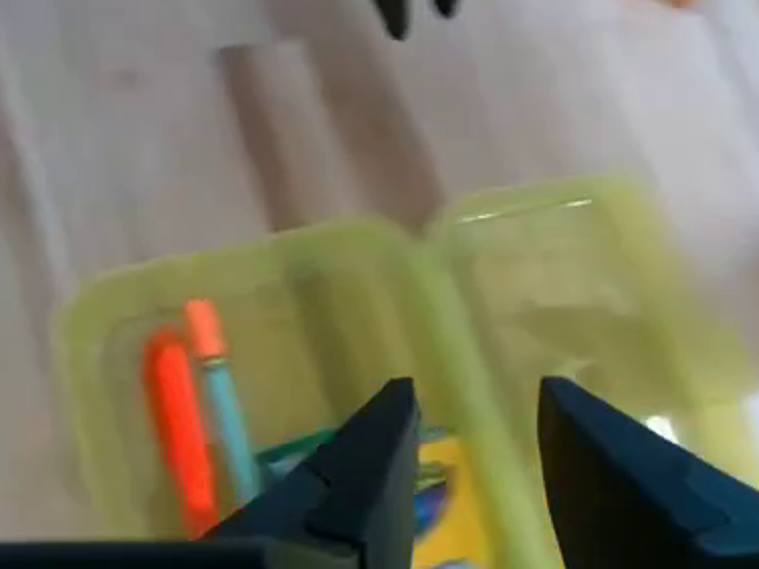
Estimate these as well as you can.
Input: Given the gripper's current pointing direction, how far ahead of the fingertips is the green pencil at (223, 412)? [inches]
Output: 5.4
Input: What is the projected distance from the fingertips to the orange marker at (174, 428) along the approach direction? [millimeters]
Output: 125
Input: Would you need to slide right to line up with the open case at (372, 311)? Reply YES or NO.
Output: NO
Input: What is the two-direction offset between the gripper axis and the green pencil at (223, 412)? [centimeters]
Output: left by 9.3, then down by 8.4
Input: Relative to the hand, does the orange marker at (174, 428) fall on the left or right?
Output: left
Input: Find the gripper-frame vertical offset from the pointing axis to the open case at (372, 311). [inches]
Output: down by 2.3
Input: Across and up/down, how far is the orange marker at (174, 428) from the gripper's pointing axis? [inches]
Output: left by 4.3, then down by 3.3
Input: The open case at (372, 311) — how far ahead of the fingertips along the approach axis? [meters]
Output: 0.185
